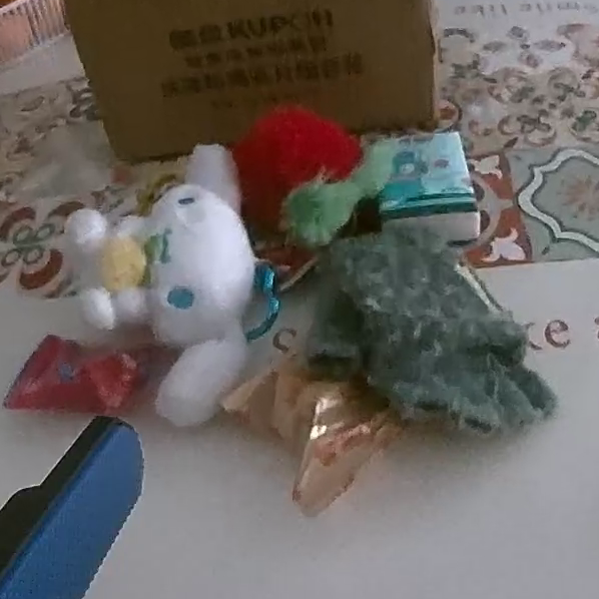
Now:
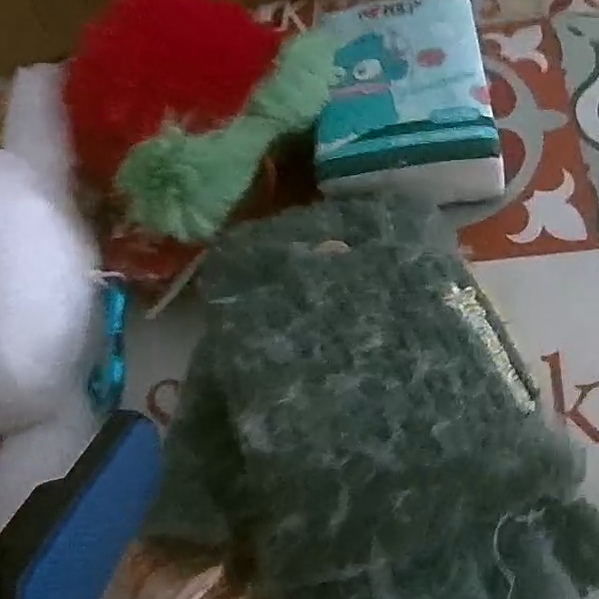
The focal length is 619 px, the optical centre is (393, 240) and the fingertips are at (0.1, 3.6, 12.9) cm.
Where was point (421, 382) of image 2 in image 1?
[448, 295]
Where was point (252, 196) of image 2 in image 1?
[348, 226]
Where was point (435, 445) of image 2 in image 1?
[457, 316]
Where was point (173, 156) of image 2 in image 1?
[319, 193]
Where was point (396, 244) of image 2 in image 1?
[427, 247]
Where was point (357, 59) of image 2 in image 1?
[401, 163]
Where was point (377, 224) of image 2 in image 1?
[416, 240]
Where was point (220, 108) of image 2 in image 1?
[339, 176]
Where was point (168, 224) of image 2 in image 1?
[308, 232]
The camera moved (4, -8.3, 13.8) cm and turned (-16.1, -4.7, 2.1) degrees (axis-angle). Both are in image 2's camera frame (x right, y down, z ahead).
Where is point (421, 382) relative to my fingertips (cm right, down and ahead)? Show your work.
In image 1: (448, 295)
Lens distortion: small
With the camera's turn undone = (448, 295) rotated by (16.1, 4.7, -2.1) degrees = (500, 116)
Parallax in y = 116 − 382 = -266 px
Pixels from centre = 116 − 240 = -124 px
Depth = (focal length × move down − pixels from centre × move ahead) ÷ parallax = (619 × (-8.3) − (-124) × 13.8) ÷ (-266) = (-5137.7 − (-1711.2)) ÷ (-266) = -3426.5 ÷ (-266) = 12.9 cm
Right of the camera = (x − centre x) × depth ÷ focal length = (421 − 393) × 12.9 ÷ 619 = 0.6 cm
Down from the camera = (y − centre y) × depth ÷ focal length = (382 − 240) × 12.9 ÷ 619 = 3.0 cm
Offset = (right, down, depth) − fingertips = (0.6, 3.0, 12.9) − (0.1, 3.6, 12.9) = (0.5, -0.6, 0.0) cm
Is that point where the fingertips would close? yes
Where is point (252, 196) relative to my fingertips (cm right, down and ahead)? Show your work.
In image 1: (348, 226)
Lens distortion: small
With the camera's turn undone = (348, 226) rotated by (16.1, 4.7, -2.1) degrees = (394, 47)
Parallax in y = 47 − 196 = -149 px
Pixels from centre = 47 − 240 = -193 px
Depth = (focal length × move down − pixels from centre × move ahead) ÷ parallax = (619 × (-8.3) − (-193) × 13.8) ÷ (-149) = (-5137.7 − (-2663.4)) ÷ (-149) = -2474.3 ÷ (-149) = 16.6 cm
Right of the camera = (x − centre x) × depth ÷ focal length = (252 − 393) × 16.6 ÷ 619 = -3.8 cm
Down from the camera = (y − centre y) × depth ÷ focal length = (196 − 240) × 16.6 ÷ 619 = -1.2 cm
Offset = (right, down, depth) − fingertips = (-3.8, -1.2, 16.6) − (0.1, 3.6, 12.9) = (-3.9, -4.8, 3.7) cm
Is that point where the fingertips would close? no
